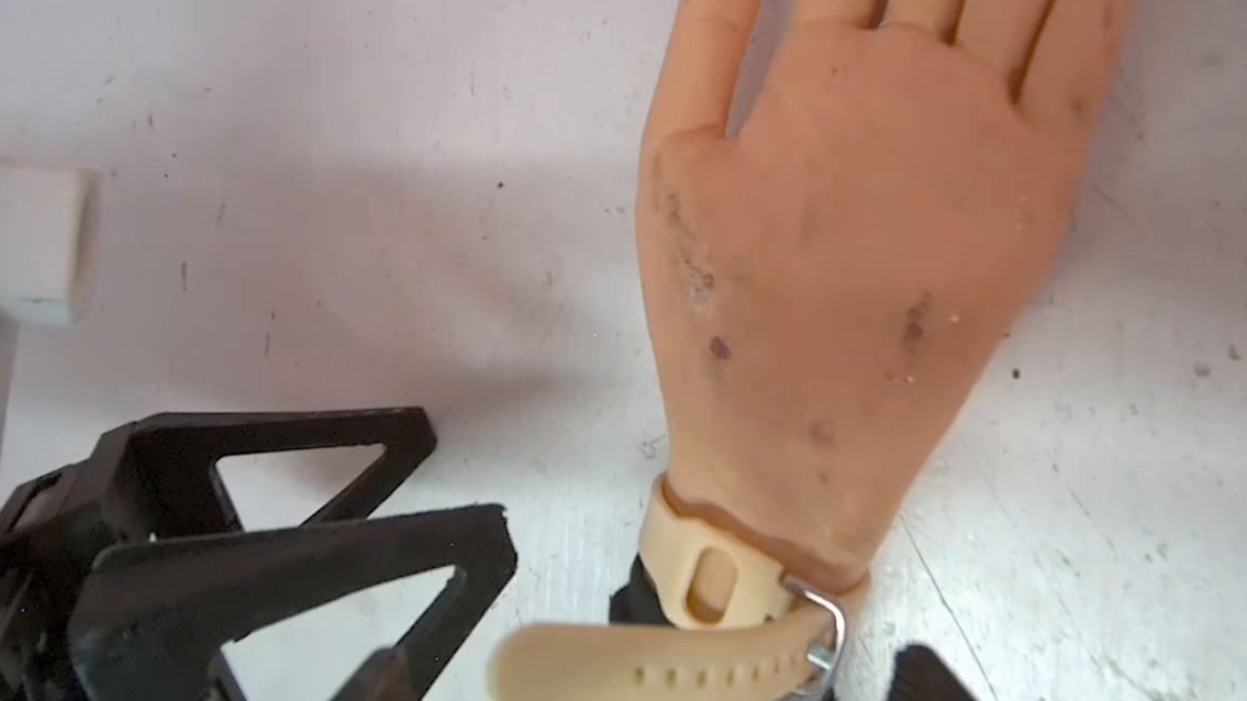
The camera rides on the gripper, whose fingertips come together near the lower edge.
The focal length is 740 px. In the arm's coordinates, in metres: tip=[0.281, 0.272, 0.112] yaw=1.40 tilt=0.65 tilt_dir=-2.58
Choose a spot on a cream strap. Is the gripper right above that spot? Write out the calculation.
Cream strap: pixel (693, 669)
Where the gripper would land: (817, 532)
Error right in the image ≈ -0.014 m
Error up in the image ≈ -0.018 m
Image right, in the arm's axes = (cos(yaw), sin(yaw)) = (cos(1.40), sin(1.40)) = (0.170, 0.985)
Image up, in the arm's axes = (-sin(yaw), cos(yaw)) = (-0.985, 0.170)
Move = error right * image right + error up * image up = -0.014 * (0.170, 0.985) + (-0.018) * (-0.985, 0.170) = (0.015, -0.017) m
New position = tip + move = (0.281, 0.272) + (0.015, -0.017) = (0.296, 0.255) m
Length of the move = sqrt(0.015^2 + (-0.017)^2) = 0.023 m
Lined up (within 0.02 m)? 0.023 >= 0.02, so no
